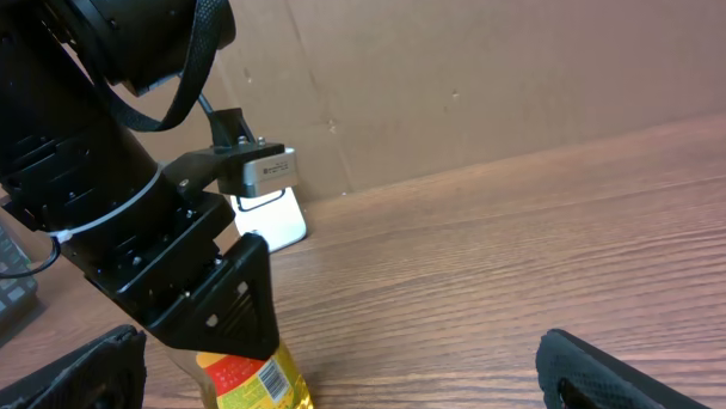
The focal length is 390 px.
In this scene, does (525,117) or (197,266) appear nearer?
(197,266)

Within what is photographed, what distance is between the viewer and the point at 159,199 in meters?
0.184

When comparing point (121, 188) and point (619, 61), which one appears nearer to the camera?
point (121, 188)

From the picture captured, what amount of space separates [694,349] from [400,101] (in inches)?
17.18

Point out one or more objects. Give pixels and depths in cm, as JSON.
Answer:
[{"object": "scanner", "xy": [272, 219], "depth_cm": 53.5}, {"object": "bottle", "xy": [254, 384], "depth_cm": 24.3}, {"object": "cardboard wall", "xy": [512, 74], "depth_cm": 53.9}]

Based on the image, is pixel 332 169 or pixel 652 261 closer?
pixel 652 261

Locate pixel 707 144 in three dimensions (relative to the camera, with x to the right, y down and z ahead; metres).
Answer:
(0.407, -0.071, 0.465)

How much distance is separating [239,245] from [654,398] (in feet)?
0.600

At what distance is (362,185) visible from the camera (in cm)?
65.3

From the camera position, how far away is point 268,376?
0.823ft

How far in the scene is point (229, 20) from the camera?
18.5 cm

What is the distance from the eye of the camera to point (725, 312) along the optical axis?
27.3 cm

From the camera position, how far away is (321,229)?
573 mm

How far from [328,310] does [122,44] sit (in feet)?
1.010

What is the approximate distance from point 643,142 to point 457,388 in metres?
0.433

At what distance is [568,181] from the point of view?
0.483 m

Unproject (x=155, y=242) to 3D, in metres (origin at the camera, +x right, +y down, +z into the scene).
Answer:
(-0.100, 0.018, 0.183)

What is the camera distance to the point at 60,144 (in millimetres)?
154
